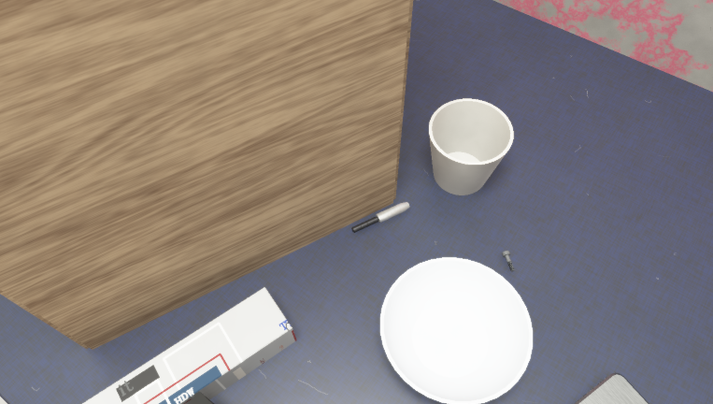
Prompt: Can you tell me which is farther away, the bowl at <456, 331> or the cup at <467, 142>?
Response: cup

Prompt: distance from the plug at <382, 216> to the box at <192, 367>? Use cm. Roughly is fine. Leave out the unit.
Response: 24

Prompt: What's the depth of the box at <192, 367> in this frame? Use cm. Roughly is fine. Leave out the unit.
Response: 46

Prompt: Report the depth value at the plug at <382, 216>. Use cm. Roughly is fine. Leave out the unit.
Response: 57

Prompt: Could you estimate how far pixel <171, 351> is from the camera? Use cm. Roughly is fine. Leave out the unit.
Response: 47

